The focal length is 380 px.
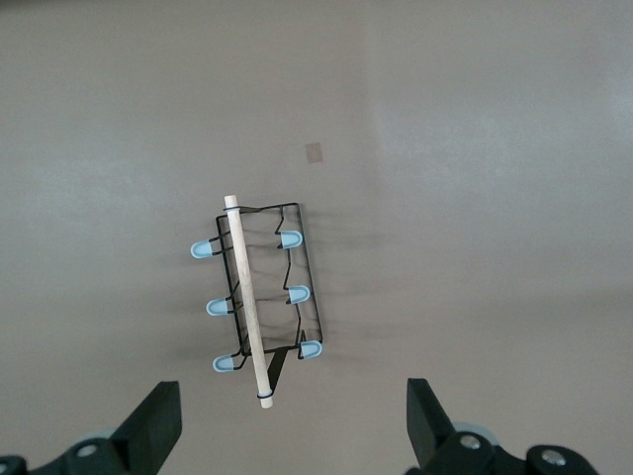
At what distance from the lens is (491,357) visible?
612mm

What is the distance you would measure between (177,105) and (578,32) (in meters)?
0.62

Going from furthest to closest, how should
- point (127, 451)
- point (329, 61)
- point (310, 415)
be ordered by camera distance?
1. point (310, 415)
2. point (329, 61)
3. point (127, 451)

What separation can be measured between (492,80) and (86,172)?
0.65 m

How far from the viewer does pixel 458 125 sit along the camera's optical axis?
0.58m

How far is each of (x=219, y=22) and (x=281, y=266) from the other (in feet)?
1.26

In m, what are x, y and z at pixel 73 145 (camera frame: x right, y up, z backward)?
(-0.387, 0.151, -0.598)

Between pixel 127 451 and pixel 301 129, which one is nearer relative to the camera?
pixel 127 451

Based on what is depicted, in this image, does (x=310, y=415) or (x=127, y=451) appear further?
(x=310, y=415)

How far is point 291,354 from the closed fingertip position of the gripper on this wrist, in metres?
0.47

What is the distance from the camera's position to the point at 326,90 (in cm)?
58.4

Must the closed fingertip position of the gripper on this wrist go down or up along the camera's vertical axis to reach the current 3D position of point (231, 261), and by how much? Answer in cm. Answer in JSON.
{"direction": "up", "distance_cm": 3.1}

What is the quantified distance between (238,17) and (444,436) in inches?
24.91

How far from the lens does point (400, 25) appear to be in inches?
22.60

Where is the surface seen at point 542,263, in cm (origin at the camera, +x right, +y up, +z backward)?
(35.1, -3.4, -59.9)

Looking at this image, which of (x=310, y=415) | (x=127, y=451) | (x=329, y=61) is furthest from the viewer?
(x=310, y=415)

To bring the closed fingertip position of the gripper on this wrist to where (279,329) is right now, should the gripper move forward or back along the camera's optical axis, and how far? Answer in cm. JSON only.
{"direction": "forward", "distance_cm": 45.1}

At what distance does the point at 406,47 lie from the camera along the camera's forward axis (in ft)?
1.89

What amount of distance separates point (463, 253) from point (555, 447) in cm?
52.8

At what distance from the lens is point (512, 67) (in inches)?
22.68

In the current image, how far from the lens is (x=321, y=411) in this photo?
0.62 metres

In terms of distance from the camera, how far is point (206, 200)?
60.1 centimetres

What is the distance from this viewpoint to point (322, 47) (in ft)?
1.90

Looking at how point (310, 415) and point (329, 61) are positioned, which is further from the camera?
point (310, 415)

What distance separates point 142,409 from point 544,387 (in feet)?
2.20

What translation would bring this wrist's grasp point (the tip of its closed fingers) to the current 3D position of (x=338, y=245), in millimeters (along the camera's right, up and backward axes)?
(40, 56, -439)

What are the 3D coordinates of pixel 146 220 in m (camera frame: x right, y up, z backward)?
(-0.274, 0.034, -0.606)
